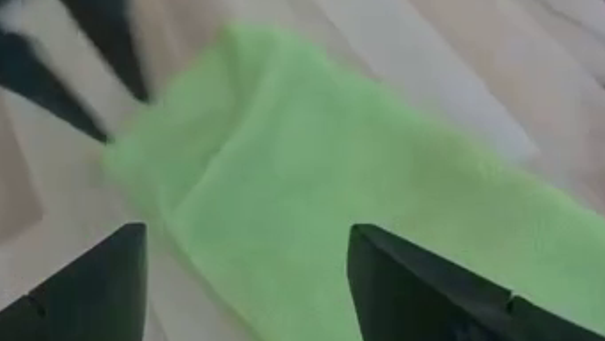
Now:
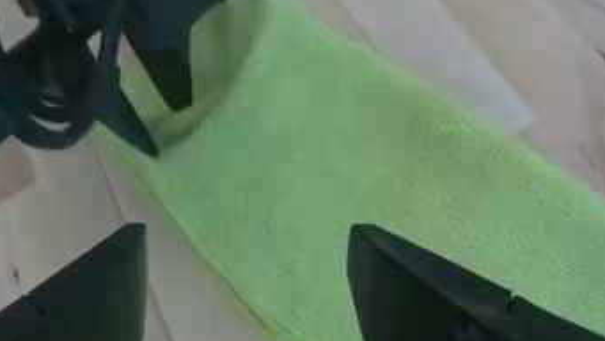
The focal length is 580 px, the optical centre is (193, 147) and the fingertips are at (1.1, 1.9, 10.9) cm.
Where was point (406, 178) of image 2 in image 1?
[414, 207]
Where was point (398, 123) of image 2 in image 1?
[404, 153]
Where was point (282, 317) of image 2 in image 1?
out of view
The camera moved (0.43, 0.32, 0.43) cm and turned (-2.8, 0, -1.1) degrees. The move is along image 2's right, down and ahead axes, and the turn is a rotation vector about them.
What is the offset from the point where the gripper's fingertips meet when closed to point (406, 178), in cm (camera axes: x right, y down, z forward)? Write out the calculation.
In image 1: (414, 207)
Lens distortion: small
Without the rotation = (414, 207) rotated by (2.8, 0, 1.1) degrees = (412, 183)
Parallax in x = 412 - 406 = 6 px, too small to triangulate
Depth ≈ 29.9 cm
Right of the camera = (x - centre x) * depth / focal length = (406 - 193) * 29.9 / 580 = 11.0 cm
Down from the camera = (y - centre y) * depth / focal length = (178 - 147) * 29.9 / 580 = 1.6 cm
From the fingertips = (right, down, depth) - fingertips = (11.0, 1.6, 29.9) - (1.1, 1.9, 10.9) = (9.9, -0.3, 19.0) cm
Between the fingers? no
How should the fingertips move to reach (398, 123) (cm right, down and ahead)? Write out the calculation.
In image 1: (404, 153)
Lens distortion: small
Without the rotation = (404, 153) rotated by (2.8, 0, 1.1) degrees = (404, 129)
Parallax in x = 404 - 398 = 6 px, too small to triangulate
Depth ≈ 30.9 cm
Right of the camera = (x - centre x) * depth / focal length = (398 - 193) * 30.9 / 580 = 10.9 cm
Down from the camera = (y - centre y) * depth / focal length = (123 - 147) * 30.9 / 580 = -1.3 cm
From the fingertips = (right, down, depth) - fingertips = (10.9, -1.3, 30.9) - (1.1, 1.9, 10.9) = (9.8, -3.2, 20.0) cm
Between the fingers? no
